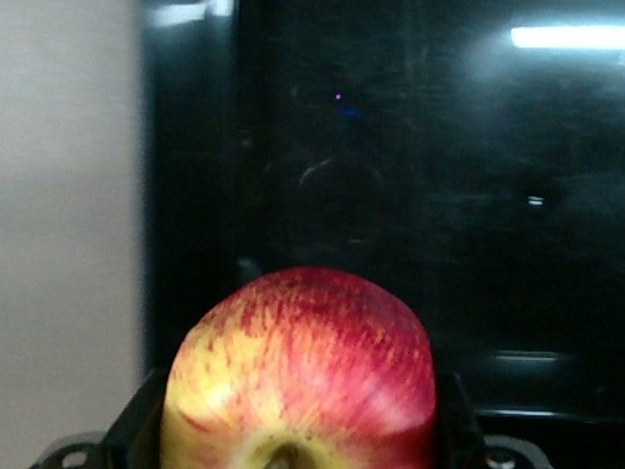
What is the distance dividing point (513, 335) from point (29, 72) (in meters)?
0.272

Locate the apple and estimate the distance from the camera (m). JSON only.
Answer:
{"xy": [302, 411], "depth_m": 0.135}

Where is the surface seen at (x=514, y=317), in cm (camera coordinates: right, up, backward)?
(10.1, -4.1, -30.6)

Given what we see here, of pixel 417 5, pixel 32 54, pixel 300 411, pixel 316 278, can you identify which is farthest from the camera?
pixel 32 54

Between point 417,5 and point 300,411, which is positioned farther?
point 417,5

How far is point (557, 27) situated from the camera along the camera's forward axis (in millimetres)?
274

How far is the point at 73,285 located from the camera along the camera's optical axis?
1.059 ft

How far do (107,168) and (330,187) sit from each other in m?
0.111

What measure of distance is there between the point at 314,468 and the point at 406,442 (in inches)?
0.81

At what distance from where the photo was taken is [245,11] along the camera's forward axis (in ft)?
0.929

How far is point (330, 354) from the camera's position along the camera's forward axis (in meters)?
0.138

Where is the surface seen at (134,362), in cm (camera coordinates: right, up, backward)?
(-9.3, -6.6, -33.0)

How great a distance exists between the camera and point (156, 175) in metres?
0.209

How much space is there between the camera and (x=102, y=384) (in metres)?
0.335

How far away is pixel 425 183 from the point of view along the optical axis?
0.294 m

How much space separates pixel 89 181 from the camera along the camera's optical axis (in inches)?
12.18

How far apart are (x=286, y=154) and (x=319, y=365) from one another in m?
0.174
